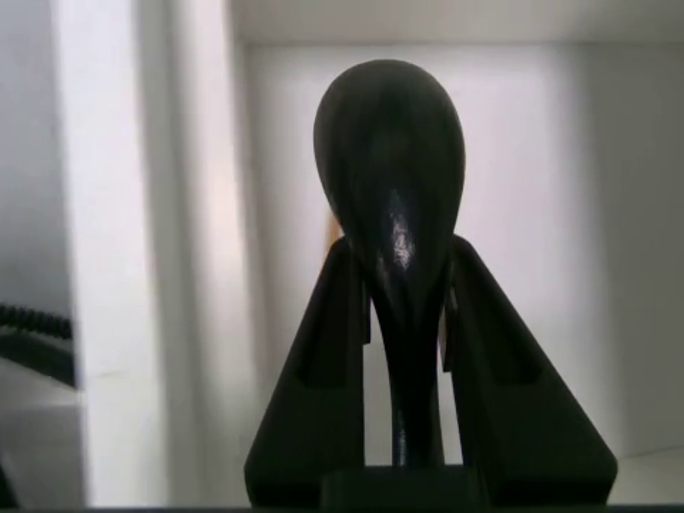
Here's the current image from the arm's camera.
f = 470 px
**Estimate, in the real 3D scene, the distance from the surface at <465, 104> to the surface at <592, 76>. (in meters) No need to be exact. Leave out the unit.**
0.08

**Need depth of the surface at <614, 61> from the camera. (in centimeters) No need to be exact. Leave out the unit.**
27

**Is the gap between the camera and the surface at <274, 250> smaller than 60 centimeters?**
Yes

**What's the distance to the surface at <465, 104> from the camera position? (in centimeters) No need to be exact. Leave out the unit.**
27

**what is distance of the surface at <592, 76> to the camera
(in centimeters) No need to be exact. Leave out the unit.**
27

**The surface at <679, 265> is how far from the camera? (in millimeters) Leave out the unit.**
272

